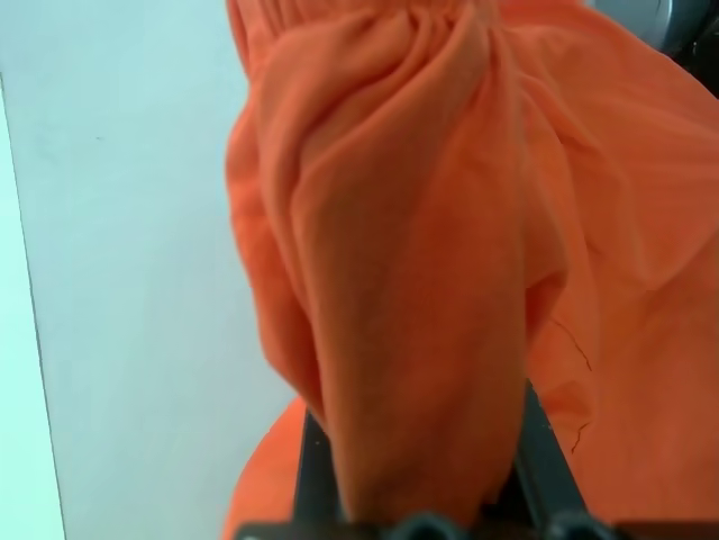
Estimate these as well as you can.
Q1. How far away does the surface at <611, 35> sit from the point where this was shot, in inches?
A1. 6.9 inches

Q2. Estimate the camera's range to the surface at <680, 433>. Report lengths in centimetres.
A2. 17.0 centimetres

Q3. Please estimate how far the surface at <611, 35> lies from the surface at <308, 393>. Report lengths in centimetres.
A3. 18.4 centimetres

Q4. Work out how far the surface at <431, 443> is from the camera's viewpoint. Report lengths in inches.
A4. 2.7 inches

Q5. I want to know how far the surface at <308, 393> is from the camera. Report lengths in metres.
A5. 0.077 metres

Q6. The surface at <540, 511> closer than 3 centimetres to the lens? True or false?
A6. false

